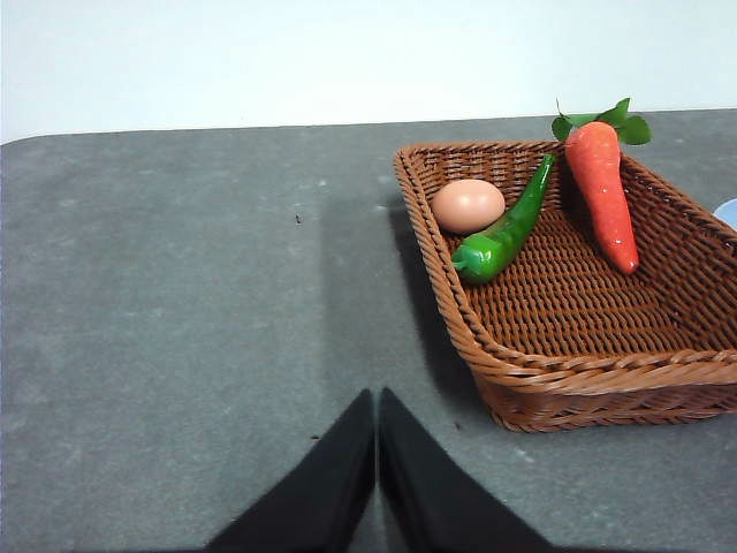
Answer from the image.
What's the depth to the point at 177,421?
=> Depth: 0.28 m.
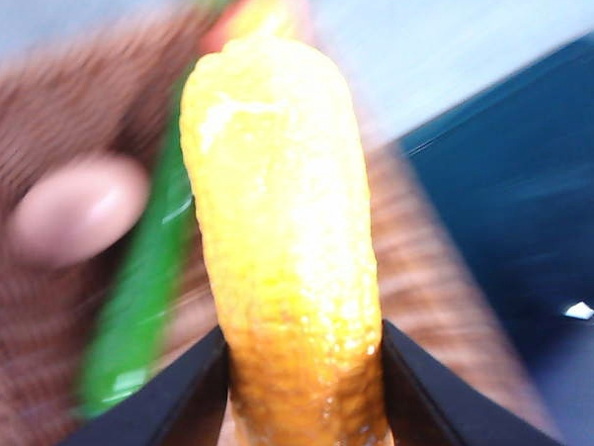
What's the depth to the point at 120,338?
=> Depth: 0.20 m.
